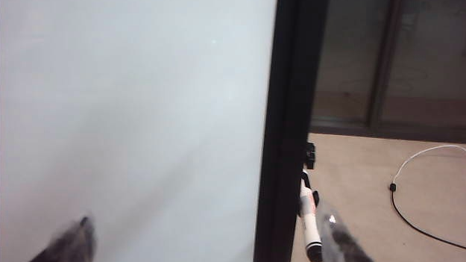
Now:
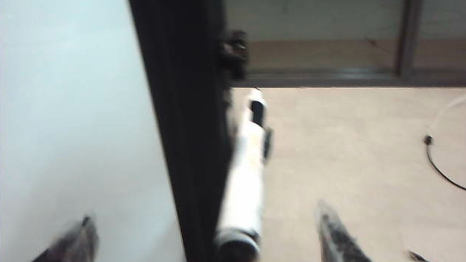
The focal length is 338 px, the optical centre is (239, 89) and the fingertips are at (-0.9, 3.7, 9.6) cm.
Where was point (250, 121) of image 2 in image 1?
[304, 186]
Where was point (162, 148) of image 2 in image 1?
[257, 200]
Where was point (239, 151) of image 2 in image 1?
[305, 204]
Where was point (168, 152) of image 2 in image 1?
[260, 202]
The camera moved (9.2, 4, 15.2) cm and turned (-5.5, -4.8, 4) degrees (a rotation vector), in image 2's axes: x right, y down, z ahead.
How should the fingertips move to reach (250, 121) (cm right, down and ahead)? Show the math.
Match in image 1: (304, 186)
Lens distortion: small
Without the rotation = (304, 186) rotated by (5.5, 4.8, -4) degrees = (338, 148)
Disparity in x = 338 - 250 = 88 px
Pixels from centre = 338 - 239 = 99 px
Depth = (focal length · move right - pixels from centre · move ahead) / disparity = (338 · 9.2 - 99 · 15.2) / 88 = (3109.6 - 1504.8) / 88 = 1604.8 / 88 = 18.2 cm
Right of the camera = (x - centre x) · depth / focal length = (250 - 239) · 18.2 / 338 = 0.6 cm
Down from the camera = (y - centre y) · depth / focal length = (121 - 89) · 18.2 / 338 = 1.7 cm
From the fingertips = (right, down, depth) - fingertips = (0.6, 1.7, 18.2) - (-0.9, 3.7, 9.6) = (1.5, -2.0, 8.6) cm
Would the fingertips close on that exact spot? no
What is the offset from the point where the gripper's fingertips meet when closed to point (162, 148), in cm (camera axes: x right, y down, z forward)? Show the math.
Match in image 1: (257, 200)
Lens distortion: small
Without the rotation = (257, 200) rotated by (5.5, 4.8, -4) degrees = (291, 163)
Disparity in x = 291 - 162 = 129 px
Pixels from centre = 291 - 239 = 52 px
Depth = (focal length · move right - pixels from centre · move ahead) / disparity = (338 · 9.2 - 52 · 15.2) / 129 = (3109.6 - 790.4) / 129 = 2319.2 / 129 = 18.0 cm
Right of the camera = (x - centre x) · depth / focal length = (162 - 239) · 18.0 / 338 = -4.1 cm
Down from the camera = (y - centre y) · depth / focal length = (148 - 89) · 18.0 / 338 = 3.1 cm
From the fingertips = (right, down, depth) - fingertips = (-4.1, 3.1, 18.0) - (-0.9, 3.7, 9.6) = (-3.2, -0.6, 8.4) cm
Would the fingertips close on that exact spot? no
